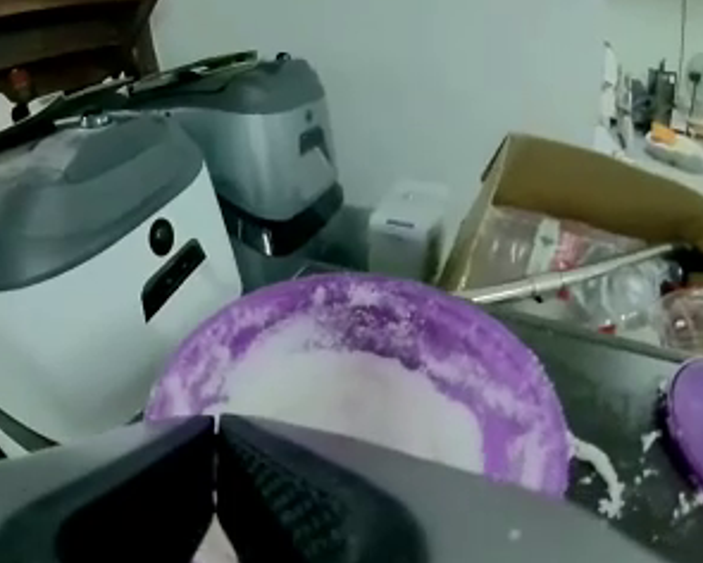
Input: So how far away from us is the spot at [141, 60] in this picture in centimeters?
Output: It's roughly 133.4 centimetres from the lens.
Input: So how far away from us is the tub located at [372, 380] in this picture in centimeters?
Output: It's roughly 23.0 centimetres from the lens.
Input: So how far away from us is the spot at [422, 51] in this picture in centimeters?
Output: It's roughly 103.5 centimetres from the lens.
